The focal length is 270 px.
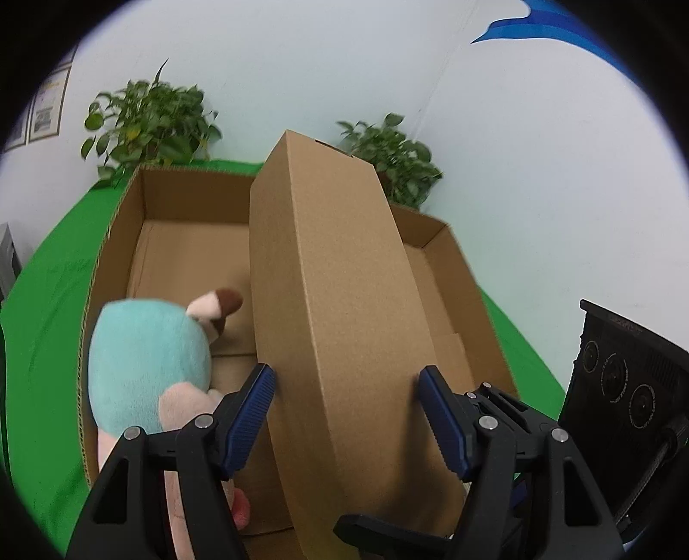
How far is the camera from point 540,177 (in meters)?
0.59

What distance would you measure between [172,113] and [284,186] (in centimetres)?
78.0

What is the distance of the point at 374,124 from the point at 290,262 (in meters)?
1.17

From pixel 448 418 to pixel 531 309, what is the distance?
0.78 m

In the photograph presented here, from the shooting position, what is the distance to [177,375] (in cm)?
12.0

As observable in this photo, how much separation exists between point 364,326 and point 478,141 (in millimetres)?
1017

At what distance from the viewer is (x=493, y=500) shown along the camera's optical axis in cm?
4.1

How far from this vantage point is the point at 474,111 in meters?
0.76

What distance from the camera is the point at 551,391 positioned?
1.623 feet

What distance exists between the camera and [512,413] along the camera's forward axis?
87mm

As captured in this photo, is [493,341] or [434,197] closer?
[493,341]

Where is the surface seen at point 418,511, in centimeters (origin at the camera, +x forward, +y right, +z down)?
(9.0, 3.3, 10.0)

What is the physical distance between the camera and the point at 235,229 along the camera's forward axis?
30.2 centimetres

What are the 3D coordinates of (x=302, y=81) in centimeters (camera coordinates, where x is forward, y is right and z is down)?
(76.3, -17.6, -84.7)

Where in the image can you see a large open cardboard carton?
(112,241)

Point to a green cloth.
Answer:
(48, 319)

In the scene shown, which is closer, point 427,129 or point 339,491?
point 339,491

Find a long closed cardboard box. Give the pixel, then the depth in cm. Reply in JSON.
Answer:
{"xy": [332, 310], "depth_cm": 11.5}

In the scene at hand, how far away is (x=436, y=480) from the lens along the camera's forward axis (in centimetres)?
10.2

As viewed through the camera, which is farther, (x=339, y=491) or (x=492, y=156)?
(x=492, y=156)
